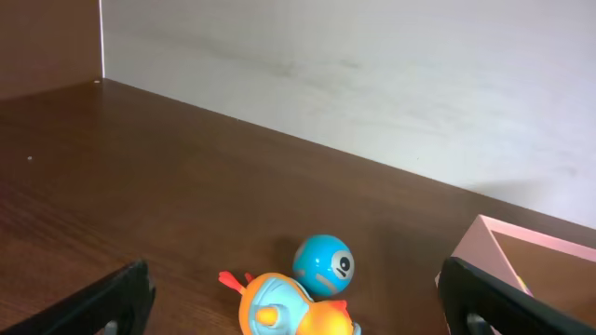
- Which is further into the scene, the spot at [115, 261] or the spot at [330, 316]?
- the spot at [115, 261]
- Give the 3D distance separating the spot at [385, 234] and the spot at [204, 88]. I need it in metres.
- approx. 0.469 metres
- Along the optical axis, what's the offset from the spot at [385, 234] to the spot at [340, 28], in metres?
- approx. 0.126 metres
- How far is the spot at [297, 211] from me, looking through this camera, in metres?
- approx. 0.412 metres
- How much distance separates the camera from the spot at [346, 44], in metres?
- approx. 0.547 metres
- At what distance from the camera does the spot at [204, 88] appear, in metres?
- approx. 0.639 metres
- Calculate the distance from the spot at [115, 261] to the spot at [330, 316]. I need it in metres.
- approx. 0.203 metres
